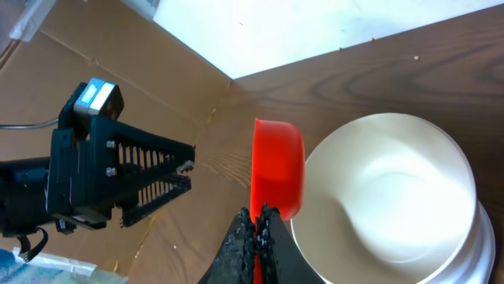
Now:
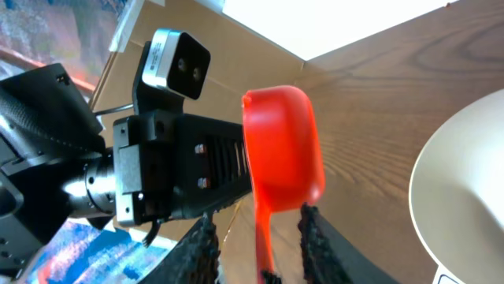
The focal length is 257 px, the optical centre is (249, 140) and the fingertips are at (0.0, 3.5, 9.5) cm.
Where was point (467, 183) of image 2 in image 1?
[335, 194]
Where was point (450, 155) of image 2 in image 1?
[324, 168]
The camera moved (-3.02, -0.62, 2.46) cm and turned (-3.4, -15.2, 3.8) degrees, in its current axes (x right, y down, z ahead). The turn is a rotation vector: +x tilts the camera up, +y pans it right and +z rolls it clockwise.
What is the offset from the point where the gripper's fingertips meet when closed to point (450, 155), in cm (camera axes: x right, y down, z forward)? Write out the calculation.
In image 1: (324, 168)
Lens distortion: too large to triangulate
Depth ≈ 24.9 cm
Right of the camera ≈ 19.8 cm
Down from the camera ≈ 1.4 cm
From the fingertips = (right, down, depth) − fingertips = (19.8, 1.4, 24.9) − (0.0, 3.5, 9.5) = (19.8, -2.1, 15.4) cm
Would closing now pinch that exact spot? no
